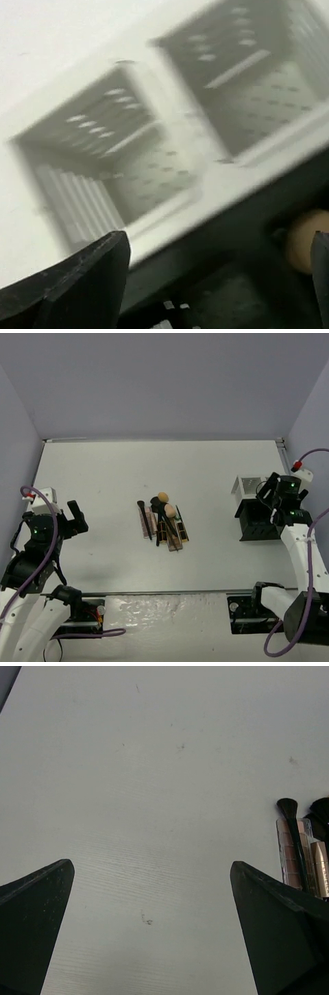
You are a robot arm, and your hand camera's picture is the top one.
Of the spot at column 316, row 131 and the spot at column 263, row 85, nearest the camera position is the spot at column 316, row 131.
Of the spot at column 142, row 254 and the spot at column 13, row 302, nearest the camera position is the spot at column 13, row 302.
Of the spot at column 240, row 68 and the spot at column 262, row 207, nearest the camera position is the spot at column 262, row 207.
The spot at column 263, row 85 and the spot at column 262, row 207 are fourteen centimetres apart.
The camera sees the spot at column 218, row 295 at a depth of twenty-seven centimetres.
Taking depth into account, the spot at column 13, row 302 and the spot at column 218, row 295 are twenty-one centimetres apart.
